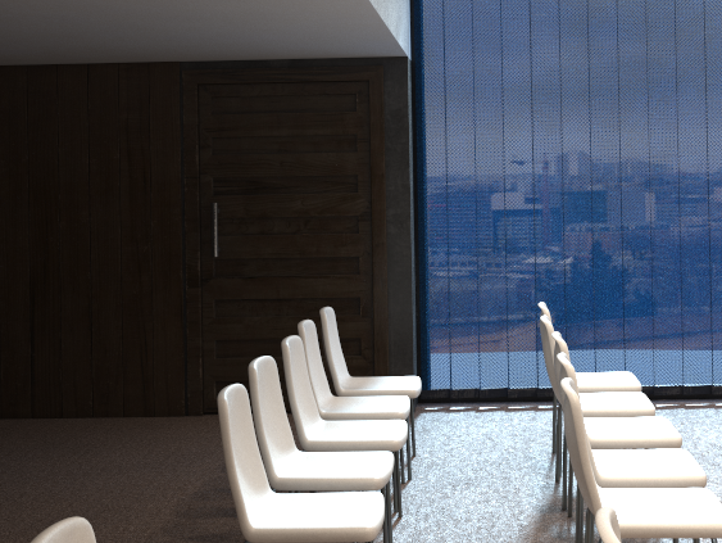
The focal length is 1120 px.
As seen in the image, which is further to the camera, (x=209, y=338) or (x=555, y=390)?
(x=209, y=338)

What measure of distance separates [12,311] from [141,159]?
1389 mm

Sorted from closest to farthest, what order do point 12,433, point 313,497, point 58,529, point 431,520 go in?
point 58,529 < point 313,497 < point 431,520 < point 12,433

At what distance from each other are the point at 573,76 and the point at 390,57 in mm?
1307

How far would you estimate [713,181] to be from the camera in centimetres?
771

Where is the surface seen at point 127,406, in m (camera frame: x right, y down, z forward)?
(-1.60, 0.92, 8.08)

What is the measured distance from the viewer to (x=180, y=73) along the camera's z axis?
788cm

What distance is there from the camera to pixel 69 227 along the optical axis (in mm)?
8026

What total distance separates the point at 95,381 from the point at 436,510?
335 centimetres

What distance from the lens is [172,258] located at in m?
7.96

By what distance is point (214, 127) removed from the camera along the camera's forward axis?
7888 millimetres

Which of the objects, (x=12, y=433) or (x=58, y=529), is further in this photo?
(x=12, y=433)

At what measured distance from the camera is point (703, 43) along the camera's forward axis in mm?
7658

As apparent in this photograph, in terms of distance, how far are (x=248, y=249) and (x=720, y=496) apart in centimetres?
369

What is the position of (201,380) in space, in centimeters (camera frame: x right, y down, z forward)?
(-109, 74, 803)

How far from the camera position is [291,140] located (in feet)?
25.8

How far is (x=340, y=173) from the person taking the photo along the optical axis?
7.81 metres

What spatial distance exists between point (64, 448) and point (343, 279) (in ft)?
6.81

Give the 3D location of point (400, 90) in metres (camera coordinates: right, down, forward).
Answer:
(0.27, -1.25, 7.70)

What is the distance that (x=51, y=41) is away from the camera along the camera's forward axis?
6693mm

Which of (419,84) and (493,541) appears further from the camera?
(419,84)

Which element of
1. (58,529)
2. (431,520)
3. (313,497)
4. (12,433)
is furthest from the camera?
(12,433)

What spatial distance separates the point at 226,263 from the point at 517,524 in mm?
3379
